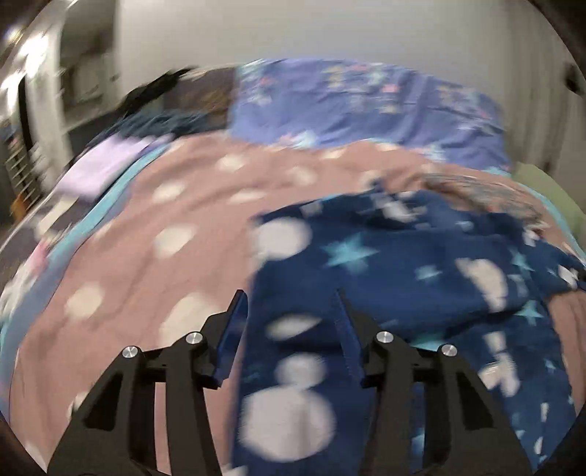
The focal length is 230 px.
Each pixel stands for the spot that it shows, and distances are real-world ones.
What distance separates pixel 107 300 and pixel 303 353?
0.279 m

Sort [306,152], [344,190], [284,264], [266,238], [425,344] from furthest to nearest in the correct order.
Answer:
[306,152]
[344,190]
[266,238]
[284,264]
[425,344]

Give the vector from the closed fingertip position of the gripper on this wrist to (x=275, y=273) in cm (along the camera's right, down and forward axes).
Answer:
(-1.3, 0.1, 8.9)

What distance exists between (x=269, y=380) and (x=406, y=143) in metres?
1.036

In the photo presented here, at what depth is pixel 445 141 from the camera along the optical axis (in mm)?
813

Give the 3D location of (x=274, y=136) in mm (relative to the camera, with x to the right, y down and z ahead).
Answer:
(-62, -412, 853)

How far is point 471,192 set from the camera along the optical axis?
349 mm

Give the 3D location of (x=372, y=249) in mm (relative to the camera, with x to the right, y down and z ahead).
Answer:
(98, 14, 256)

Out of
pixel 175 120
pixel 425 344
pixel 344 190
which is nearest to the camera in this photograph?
pixel 425 344

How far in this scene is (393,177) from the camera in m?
0.571

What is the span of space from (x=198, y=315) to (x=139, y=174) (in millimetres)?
448

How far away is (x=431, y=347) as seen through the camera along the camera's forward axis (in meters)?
0.158

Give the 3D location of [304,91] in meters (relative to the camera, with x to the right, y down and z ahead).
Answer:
(0.066, -0.652, 0.855)

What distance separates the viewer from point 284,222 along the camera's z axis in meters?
0.285

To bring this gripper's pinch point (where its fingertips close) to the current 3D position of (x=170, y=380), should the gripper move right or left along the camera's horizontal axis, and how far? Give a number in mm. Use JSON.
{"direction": "left", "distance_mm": 37}

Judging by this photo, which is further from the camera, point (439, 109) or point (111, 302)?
point (439, 109)

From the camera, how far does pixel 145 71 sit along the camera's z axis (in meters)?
0.938

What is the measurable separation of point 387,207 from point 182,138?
0.599 metres

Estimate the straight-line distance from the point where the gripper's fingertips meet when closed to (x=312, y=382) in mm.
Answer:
77

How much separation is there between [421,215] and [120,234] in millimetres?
530

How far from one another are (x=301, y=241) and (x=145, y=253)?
252 millimetres

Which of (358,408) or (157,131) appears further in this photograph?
(157,131)

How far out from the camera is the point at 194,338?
73 mm

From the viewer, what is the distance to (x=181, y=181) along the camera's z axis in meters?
0.490

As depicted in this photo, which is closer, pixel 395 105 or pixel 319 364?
pixel 319 364

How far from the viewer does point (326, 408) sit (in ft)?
0.418

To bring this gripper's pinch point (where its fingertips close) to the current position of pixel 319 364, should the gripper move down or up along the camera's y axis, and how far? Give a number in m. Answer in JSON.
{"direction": "down", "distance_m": 0.064}
